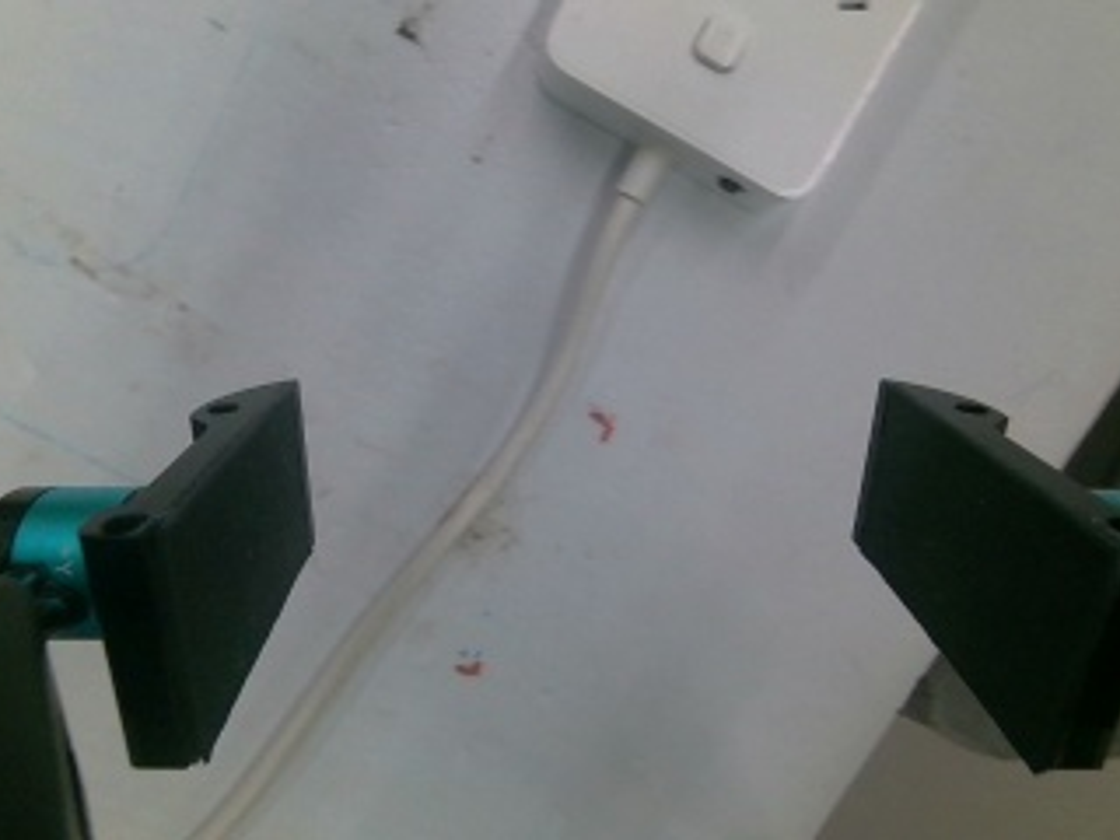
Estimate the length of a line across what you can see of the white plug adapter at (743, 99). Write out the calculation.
Real span ≈ 8.4 cm
Endpoints: (561, 99), (866, 99)
Apparent span = 866 − 561 = 305 px
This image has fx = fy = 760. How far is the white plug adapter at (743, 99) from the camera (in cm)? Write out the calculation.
Distance = focal length × real span / apparent span = 760 × 8.4 / 305 = 20.9 cm
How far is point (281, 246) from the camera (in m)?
0.239
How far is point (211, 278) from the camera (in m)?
0.240
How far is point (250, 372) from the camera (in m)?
0.245
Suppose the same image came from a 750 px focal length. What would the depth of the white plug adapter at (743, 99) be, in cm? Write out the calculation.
Distance = focal length × real span / apparent span = 750 × 8.4 / 305 = 20.7 cm
